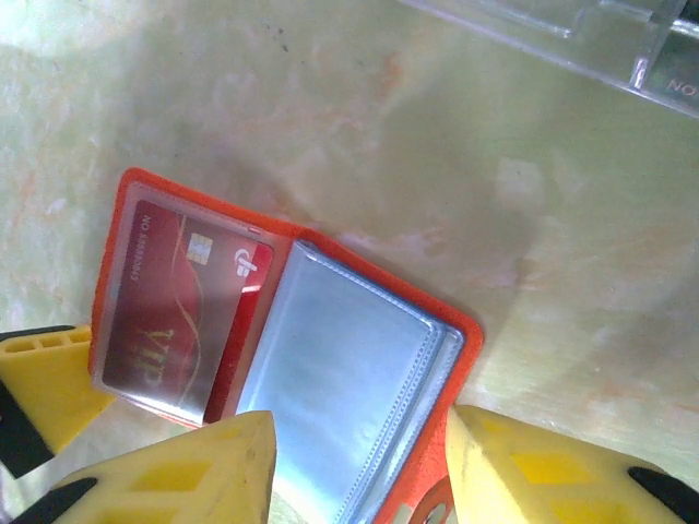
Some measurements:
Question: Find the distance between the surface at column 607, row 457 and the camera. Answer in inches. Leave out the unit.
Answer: 2.6

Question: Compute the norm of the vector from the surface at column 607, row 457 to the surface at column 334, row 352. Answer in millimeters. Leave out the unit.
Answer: 98

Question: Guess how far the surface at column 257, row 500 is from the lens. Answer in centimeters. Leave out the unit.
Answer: 8.0

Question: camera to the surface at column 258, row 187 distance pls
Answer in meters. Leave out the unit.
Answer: 0.179

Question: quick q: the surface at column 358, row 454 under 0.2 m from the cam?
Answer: Yes.

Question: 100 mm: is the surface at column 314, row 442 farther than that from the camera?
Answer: Yes.

